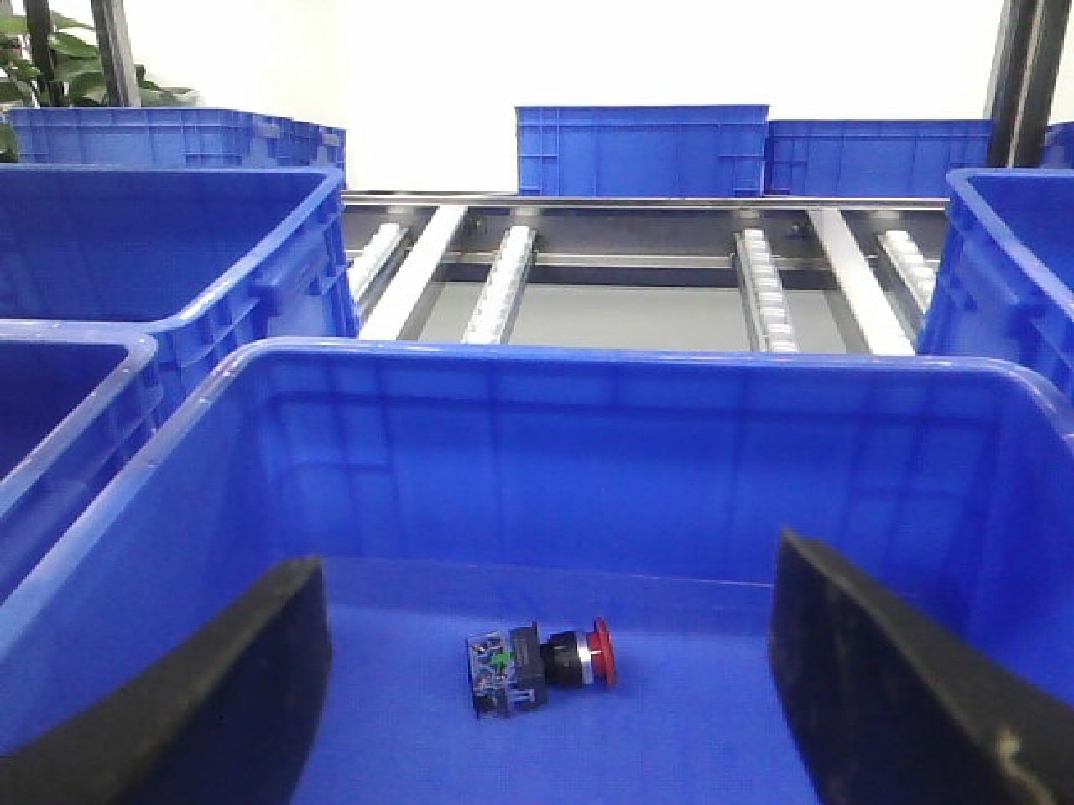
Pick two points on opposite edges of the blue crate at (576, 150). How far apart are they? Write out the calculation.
Actual size: about 39.1 cm
Opposite edges: (519, 150), (762, 150)
Apparent size = 762 - 519 = 243 px
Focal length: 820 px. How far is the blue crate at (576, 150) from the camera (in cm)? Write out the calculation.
Distance from the camera = focal length * actual size / apparent size = 820 * 39.1 / 243 = 131.9 cm
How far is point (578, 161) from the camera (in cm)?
135.2
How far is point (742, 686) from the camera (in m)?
0.444
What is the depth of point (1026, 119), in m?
1.513
